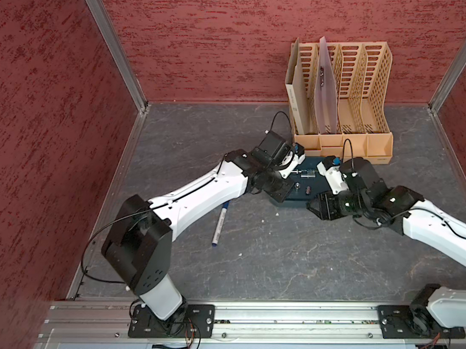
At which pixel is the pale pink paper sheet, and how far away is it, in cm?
(325, 88), 117.1 cm
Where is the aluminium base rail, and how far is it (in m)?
(232, 321), 0.764 m
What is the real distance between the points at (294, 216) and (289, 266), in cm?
14.4
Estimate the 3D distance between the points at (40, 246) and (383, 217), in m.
0.787
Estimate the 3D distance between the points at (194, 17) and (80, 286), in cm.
83.7
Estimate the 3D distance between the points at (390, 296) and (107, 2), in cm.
117.2
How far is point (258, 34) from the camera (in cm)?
102.3
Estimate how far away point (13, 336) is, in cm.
66.6
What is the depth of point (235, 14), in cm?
96.7
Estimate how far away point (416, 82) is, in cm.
119.5
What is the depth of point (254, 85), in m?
1.191
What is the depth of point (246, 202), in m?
0.961
